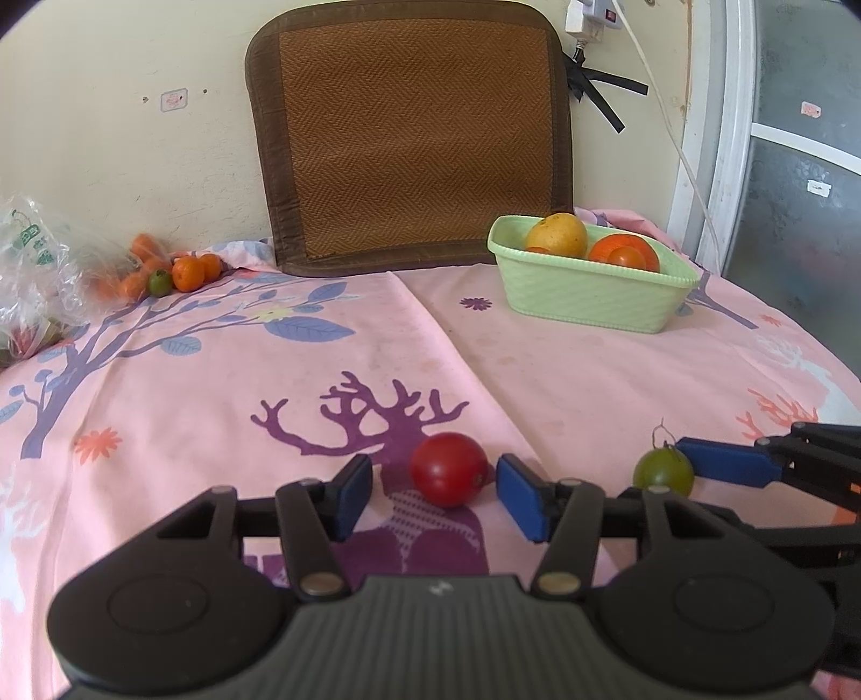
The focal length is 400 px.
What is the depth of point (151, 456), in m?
0.160
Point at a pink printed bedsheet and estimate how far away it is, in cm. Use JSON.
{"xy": [565, 377], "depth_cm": 23.4}
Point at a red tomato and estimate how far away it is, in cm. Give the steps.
Location: (450, 470)
Edge pixels: (422, 442), (476, 496)
Apparent size = √((476 − 422)² + (496 − 442)²) = 76 px
Real size ≈ 2.9 cm
Depth = focal length × real size / apparent size = 400 × 2.9 / 76 = 15.3 cm
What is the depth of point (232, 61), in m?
0.298
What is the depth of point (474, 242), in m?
0.436
